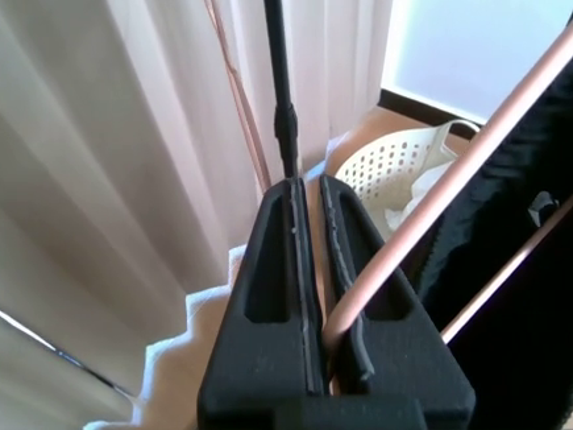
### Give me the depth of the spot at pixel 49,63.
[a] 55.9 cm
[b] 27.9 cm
a

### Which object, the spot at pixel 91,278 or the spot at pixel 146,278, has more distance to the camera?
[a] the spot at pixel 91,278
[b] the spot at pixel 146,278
b

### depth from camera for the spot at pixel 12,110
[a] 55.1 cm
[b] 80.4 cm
a

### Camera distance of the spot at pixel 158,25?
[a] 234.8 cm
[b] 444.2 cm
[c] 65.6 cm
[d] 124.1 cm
c

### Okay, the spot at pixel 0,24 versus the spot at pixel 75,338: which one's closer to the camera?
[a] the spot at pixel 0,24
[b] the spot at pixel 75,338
a

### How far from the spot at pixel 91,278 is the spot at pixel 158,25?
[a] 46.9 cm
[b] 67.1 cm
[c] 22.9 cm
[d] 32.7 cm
a

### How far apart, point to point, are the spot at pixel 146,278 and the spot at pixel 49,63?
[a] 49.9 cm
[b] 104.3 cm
a

